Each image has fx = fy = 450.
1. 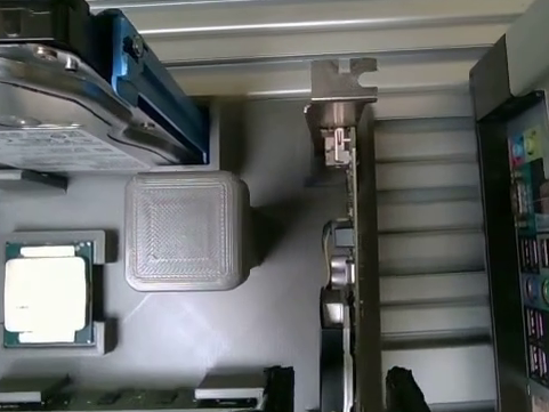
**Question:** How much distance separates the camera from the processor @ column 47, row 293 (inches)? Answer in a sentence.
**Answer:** The camera's distance to the processor @ column 47, row 293 comes out to 9.3 in.

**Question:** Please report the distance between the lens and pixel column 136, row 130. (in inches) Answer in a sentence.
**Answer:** The distance between the lens and pixel column 136, row 130 is 6.4 in.

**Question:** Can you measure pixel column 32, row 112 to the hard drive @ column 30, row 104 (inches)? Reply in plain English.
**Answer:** Straight-line distance, pixel column 32, row 112 to the hard drive @ column 30, row 104: 0.4 in.

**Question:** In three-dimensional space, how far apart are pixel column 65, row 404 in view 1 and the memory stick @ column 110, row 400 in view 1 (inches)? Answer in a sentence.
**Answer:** From pixel column 65, row 404 in view 1 to the memory stick @ column 110, row 400 in view 1 it is 0.8 in.

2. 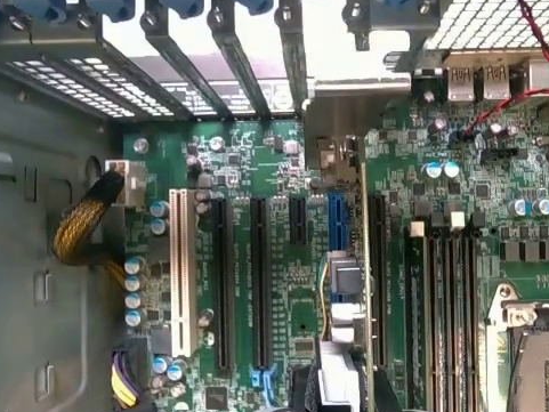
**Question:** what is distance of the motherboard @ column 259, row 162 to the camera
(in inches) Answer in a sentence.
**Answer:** Along the camera's viewing axis, the motherboard @ column 259, row 162 is 9.7 in out.

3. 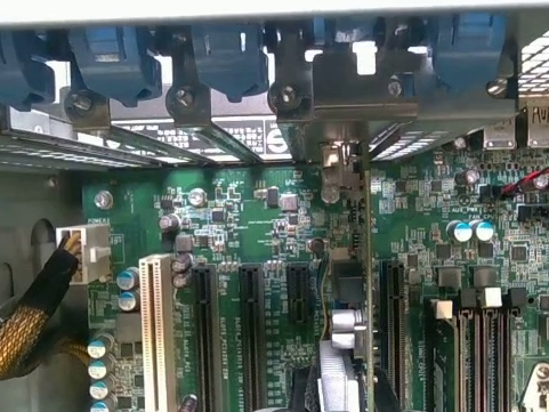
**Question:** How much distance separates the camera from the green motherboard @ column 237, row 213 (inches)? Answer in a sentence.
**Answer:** The camera depth at the green motherboard @ column 237, row 213 is 7.9 in.

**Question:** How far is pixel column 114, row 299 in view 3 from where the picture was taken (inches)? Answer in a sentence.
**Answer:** The photo places pixel column 114, row 299 in view 3 at a depth of 8.1 in.

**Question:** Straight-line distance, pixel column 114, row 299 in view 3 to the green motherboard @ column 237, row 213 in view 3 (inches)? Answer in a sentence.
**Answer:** The green motherboard @ column 237, row 213 in view 3 lies at a distance from pixel column 114, row 299 in view 3 of about 2.7 in.

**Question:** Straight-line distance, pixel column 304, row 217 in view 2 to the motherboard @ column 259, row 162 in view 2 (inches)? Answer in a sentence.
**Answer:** The motherboard @ column 259, row 162 in view 2 lies at a distance from pixel column 304, row 217 in view 2 of about 1.5 in.

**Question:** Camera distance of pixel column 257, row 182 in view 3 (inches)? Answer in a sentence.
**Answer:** The depth of pixel column 257, row 182 in view 3 is 7.9 in.

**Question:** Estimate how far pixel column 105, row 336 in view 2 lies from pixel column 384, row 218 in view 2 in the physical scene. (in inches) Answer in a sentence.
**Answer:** The segment joining pixel column 384, row 218 in view 2 and pixel column 105, row 336 in view 2 has a length of 6.2 in.

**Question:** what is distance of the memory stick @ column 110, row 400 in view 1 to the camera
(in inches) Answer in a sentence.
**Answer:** Seen from the camera, the memory stick @ column 110, row 400 in view 1 lies at a depth of 9.0 in.

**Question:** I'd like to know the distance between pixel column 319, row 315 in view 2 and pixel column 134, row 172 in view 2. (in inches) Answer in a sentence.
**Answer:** The distance of pixel column 319, row 315 in view 2 from pixel column 134, row 172 in view 2 is about 4.8 in.

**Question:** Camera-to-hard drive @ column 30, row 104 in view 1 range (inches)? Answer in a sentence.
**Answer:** The z-distance from the camera to the hard drive @ column 30, row 104 in view 1 is 5.0 in.

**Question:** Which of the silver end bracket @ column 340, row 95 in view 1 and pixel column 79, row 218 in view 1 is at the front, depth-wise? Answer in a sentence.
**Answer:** For the silver end bracket @ column 340, row 95 in view 1 versus pixel column 79, row 218 in view 1, closer to the camera is the silver end bracket @ column 340, row 95 in view 1.

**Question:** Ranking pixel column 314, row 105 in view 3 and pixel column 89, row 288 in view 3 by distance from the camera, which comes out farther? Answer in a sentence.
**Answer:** Comparing pixel column 314, row 105 in view 3 with pixel column 89, row 288 in view 3, the object at greater depth is pixel column 89, row 288 in view 3.

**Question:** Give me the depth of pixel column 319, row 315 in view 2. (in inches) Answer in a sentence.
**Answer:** Along the camera's viewing axis, pixel column 319, row 315 in view 2 is 9.4 in out.

